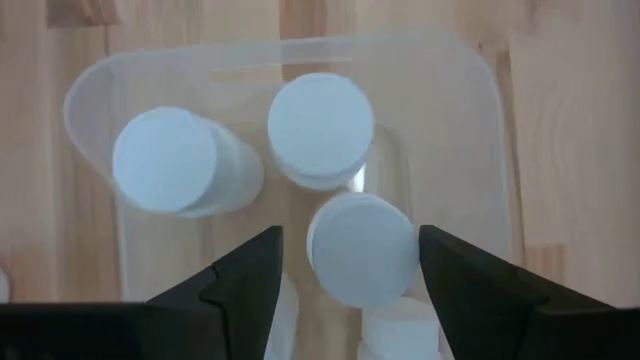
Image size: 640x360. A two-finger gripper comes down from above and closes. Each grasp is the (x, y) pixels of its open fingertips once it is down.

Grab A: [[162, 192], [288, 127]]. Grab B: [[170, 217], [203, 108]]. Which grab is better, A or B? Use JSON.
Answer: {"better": "B", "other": "blocked"}

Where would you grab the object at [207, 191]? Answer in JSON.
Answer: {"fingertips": [[185, 233], [218, 102]]}

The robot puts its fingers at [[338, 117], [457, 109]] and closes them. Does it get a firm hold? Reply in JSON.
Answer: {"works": false, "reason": "finger_hits_object"}

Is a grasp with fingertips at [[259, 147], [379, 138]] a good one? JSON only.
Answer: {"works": true}

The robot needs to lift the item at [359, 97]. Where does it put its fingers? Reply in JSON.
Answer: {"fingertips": [[260, 129], [377, 156]]}

